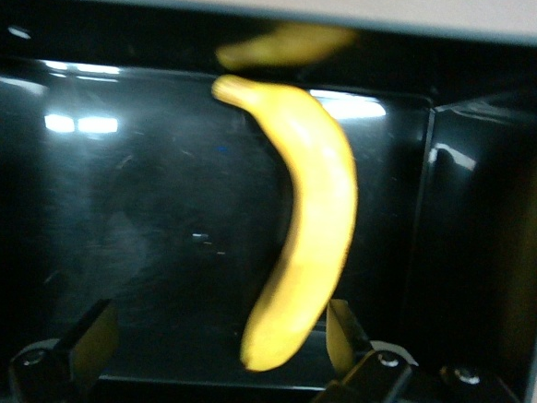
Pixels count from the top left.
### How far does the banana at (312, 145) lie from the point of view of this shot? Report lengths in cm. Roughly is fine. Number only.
20

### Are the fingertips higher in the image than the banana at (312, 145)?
no

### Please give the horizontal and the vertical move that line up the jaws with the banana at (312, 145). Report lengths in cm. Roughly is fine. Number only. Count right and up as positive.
[5, 8]

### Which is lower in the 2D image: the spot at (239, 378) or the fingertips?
the spot at (239, 378)

